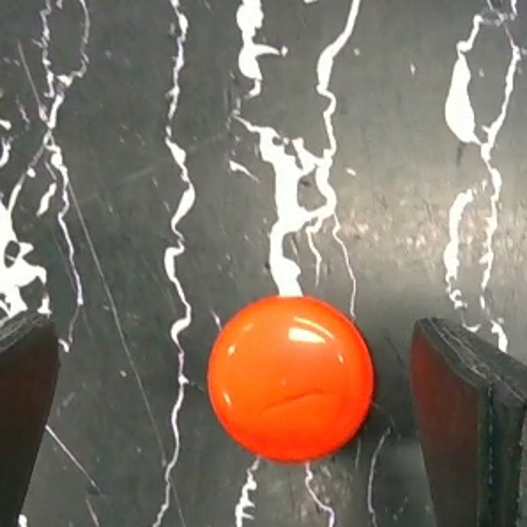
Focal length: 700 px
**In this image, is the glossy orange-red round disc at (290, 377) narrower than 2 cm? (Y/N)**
N

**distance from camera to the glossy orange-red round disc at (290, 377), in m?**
0.199

